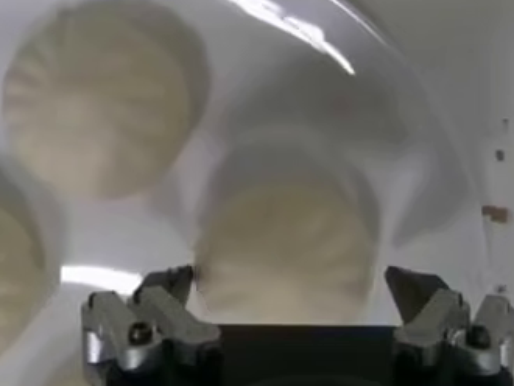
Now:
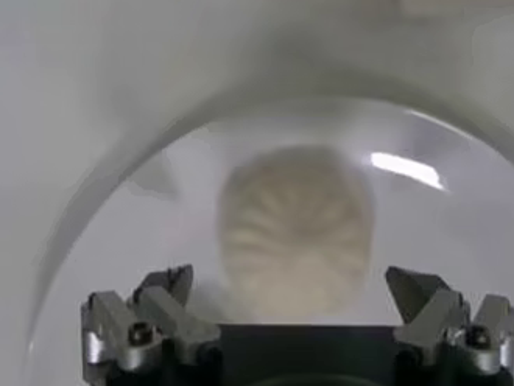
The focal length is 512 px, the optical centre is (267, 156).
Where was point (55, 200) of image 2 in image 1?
out of view
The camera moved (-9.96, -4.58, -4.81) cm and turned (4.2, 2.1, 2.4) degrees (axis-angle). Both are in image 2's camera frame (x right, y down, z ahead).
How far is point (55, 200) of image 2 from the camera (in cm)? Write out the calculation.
Same point in image 1: out of view, so can't triangulate
Depth by eye ≈ 28.1 cm
